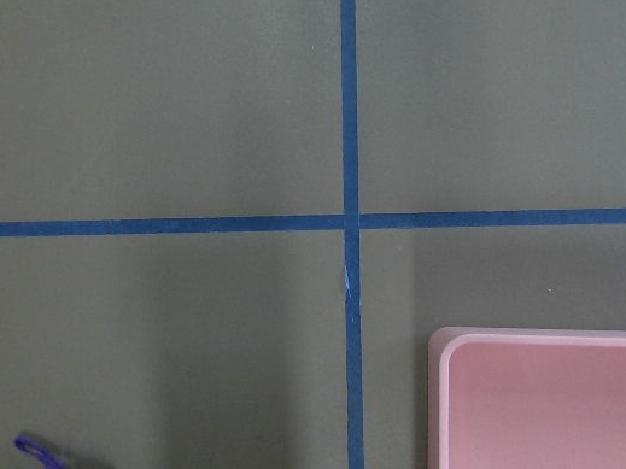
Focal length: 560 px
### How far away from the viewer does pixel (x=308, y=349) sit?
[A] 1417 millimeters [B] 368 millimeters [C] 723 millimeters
B

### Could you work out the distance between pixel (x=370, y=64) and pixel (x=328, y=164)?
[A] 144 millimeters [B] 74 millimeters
B

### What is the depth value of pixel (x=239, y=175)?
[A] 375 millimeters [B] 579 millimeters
A

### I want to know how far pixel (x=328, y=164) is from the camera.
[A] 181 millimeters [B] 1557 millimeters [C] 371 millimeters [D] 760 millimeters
C

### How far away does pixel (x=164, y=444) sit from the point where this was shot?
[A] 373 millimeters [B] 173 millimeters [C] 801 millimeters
A

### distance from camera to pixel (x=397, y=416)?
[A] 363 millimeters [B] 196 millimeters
A

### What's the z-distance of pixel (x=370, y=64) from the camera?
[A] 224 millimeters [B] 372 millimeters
B

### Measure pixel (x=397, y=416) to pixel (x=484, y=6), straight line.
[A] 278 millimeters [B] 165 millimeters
A

